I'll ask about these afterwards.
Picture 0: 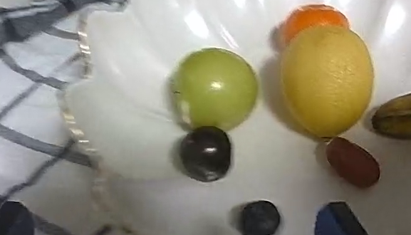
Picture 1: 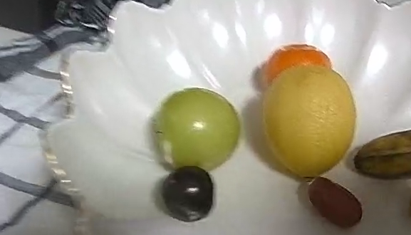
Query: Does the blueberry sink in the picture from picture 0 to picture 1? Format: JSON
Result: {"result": "yes"}
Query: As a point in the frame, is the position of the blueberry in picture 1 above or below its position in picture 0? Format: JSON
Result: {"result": "below"}
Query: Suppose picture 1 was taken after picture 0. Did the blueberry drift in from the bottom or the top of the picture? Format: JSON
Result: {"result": "the top"}
